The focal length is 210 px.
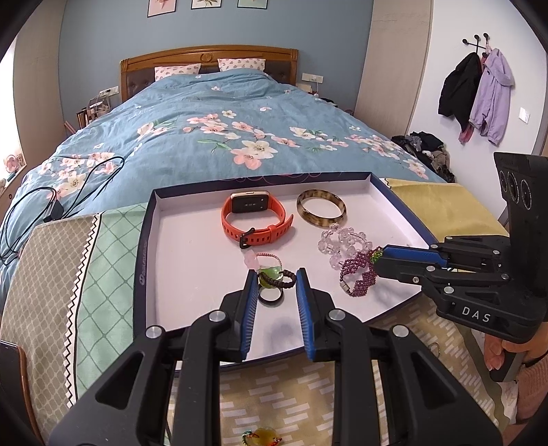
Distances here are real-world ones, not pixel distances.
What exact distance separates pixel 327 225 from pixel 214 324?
0.599ft

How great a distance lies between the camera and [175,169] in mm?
394

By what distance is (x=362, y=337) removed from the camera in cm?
6.3

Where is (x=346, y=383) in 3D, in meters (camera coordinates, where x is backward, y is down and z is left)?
(-0.045, 0.045, -0.020)

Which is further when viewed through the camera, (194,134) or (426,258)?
(194,134)

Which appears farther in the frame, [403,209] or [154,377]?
[403,209]

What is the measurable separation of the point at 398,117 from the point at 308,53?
115.0 centimetres

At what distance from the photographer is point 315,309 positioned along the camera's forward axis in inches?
3.30

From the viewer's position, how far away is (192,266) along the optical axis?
17.8cm

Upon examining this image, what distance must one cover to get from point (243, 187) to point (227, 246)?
0.08 metres

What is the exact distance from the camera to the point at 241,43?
1.50m

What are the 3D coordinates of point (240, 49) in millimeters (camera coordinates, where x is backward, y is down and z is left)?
(-1489, -1628, 320)

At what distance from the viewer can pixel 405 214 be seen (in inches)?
9.36

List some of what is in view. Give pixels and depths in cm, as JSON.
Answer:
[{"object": "wooden-headboard bed", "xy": [208, 64], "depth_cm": 149.0}, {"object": "big bed", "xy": [212, 113], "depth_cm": 69.4}, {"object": "floral blue duvet", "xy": [218, 136], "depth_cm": 50.5}, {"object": "shallow tray", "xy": [144, 254], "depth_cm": 15.4}]

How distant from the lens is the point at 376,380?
0.375ft

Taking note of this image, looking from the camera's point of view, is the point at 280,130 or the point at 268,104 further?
the point at 268,104

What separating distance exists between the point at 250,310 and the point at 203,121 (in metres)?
0.66

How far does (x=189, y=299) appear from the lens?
0.15 m
